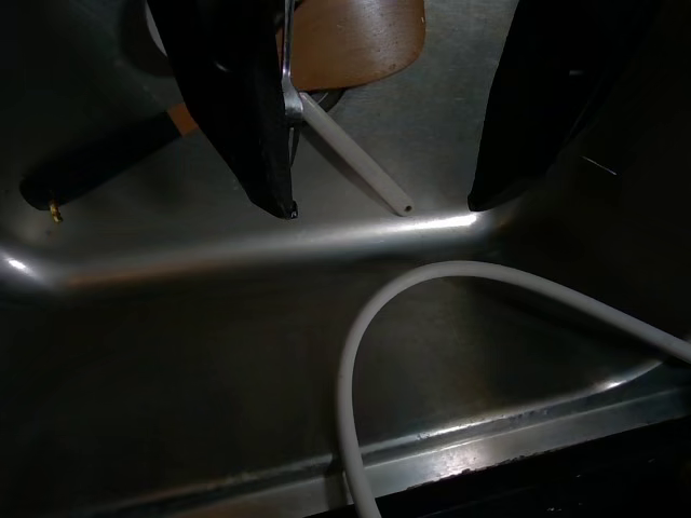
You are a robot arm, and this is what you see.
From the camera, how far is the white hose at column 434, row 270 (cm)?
Around 30.1 centimeters
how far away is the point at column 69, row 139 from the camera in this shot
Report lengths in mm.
Around 280 millimeters
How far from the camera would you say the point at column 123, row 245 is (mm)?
Around 336 millimeters
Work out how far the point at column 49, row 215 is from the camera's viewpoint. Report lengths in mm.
Around 307 millimeters
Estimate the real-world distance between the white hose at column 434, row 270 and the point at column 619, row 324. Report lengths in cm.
Around 12.2 centimeters
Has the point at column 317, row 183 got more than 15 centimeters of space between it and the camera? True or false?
True
